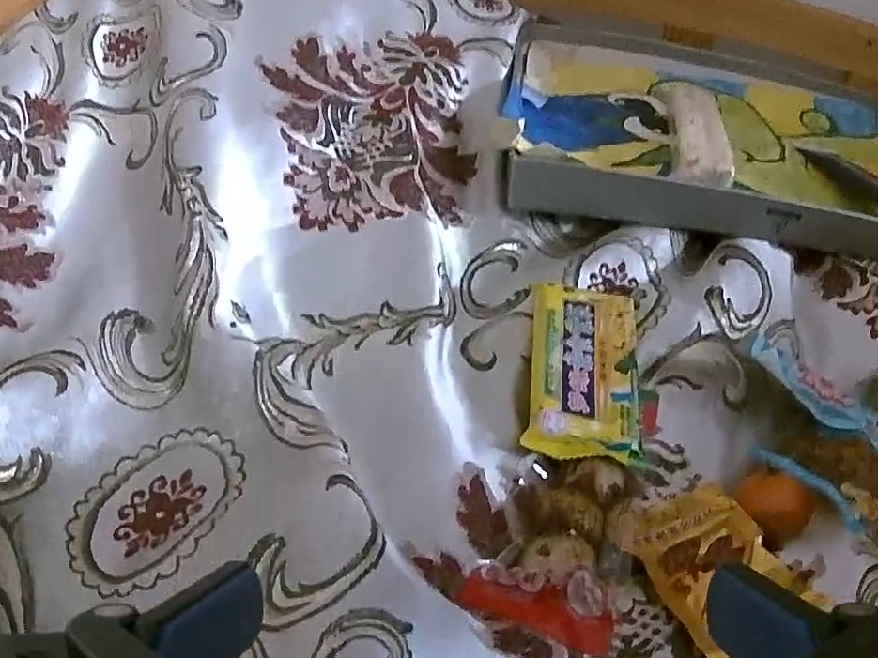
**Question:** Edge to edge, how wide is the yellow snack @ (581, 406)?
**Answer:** 5.0 centimetres

